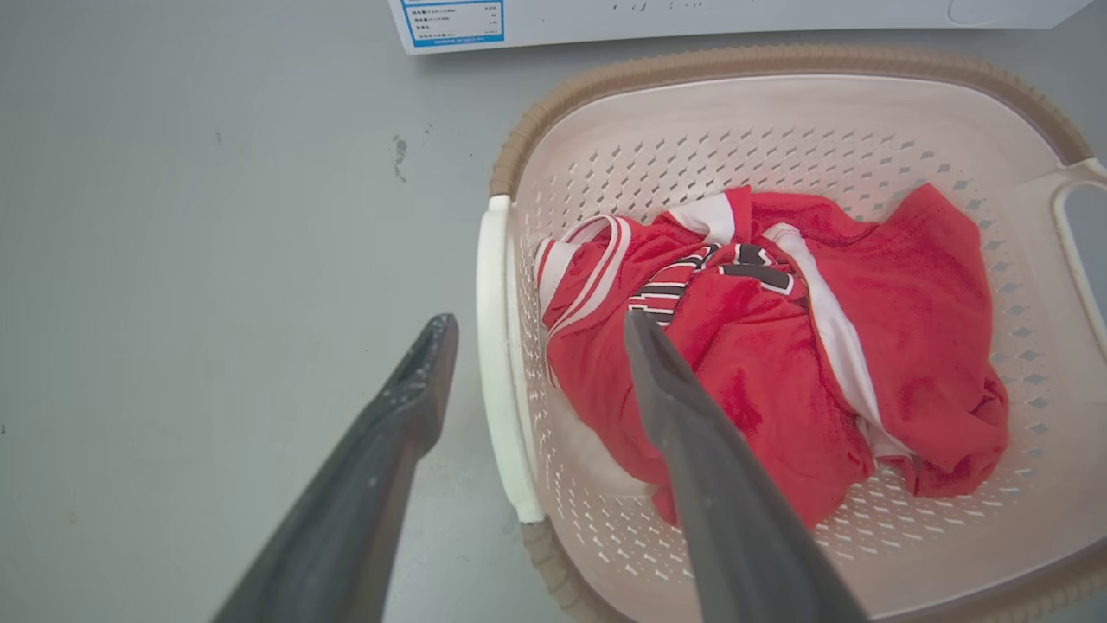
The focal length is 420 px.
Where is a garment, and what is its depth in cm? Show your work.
Location: (778, 345)
Edges: (564, 393), (992, 321)
Apparent span = sqrt((992 - 564)^2 + (393 - 321)^2) = 434 px
Real span ≈ 25.9 cm
Depth = focal length * real span / apparent span = 420 * 25.9 / 434 = 25.1 cm
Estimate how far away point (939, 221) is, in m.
0.257
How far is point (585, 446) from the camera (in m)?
0.276
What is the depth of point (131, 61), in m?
0.377
